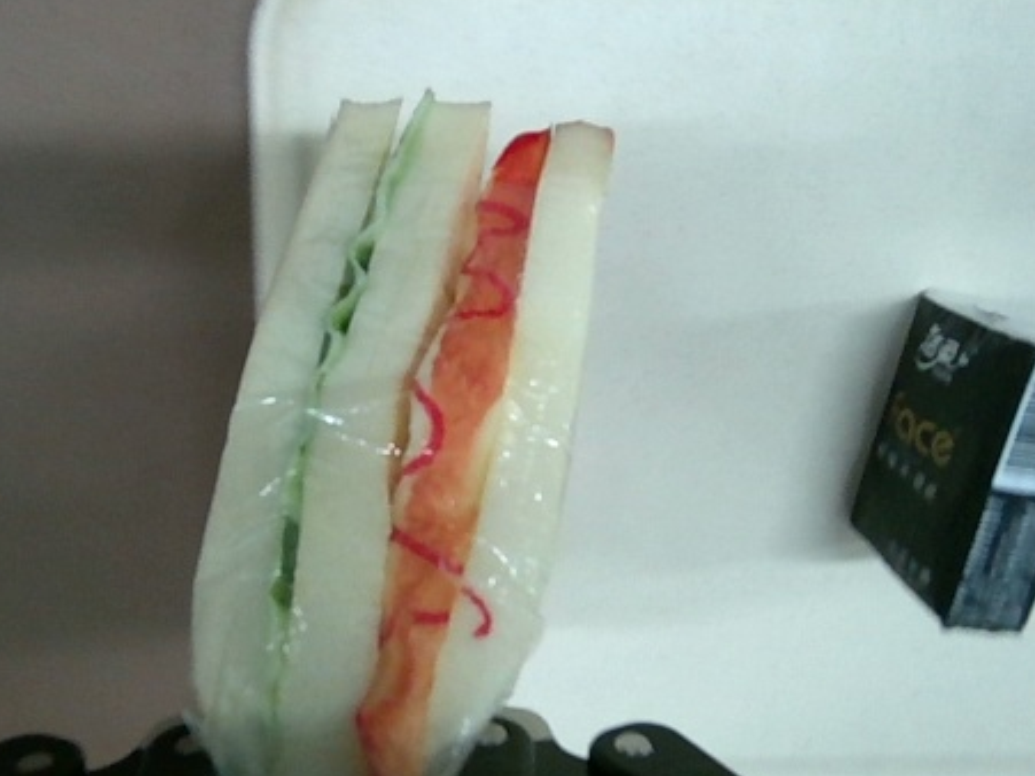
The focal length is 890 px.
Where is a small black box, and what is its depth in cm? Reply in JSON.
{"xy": [983, 458], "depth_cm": 20.8}
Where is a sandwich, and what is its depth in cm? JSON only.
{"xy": [411, 497], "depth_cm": 11.5}
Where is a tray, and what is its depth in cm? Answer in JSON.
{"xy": [776, 63], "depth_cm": 23.1}
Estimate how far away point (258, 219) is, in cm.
23.5
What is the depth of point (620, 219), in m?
0.240
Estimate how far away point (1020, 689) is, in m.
0.285
